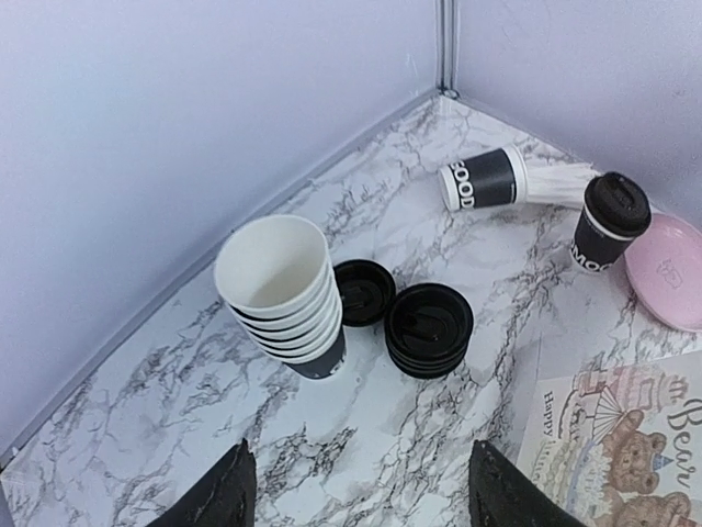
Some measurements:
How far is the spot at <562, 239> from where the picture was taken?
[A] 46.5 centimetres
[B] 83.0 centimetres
A

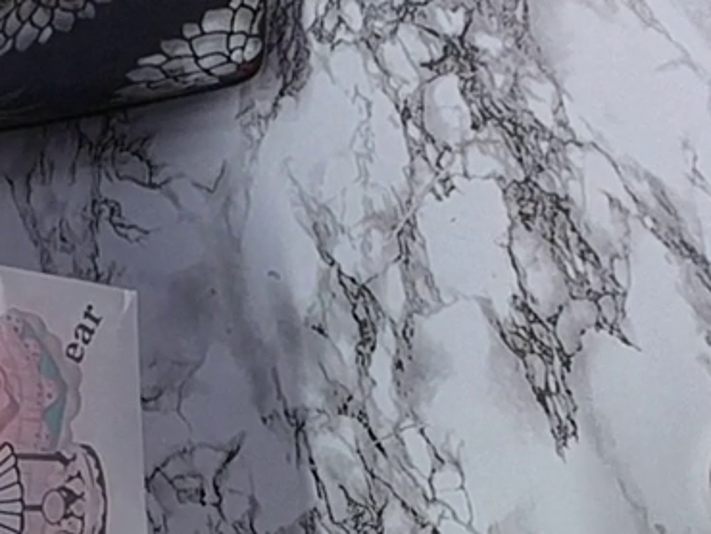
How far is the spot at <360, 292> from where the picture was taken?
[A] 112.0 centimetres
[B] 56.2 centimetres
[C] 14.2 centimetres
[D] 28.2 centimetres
D

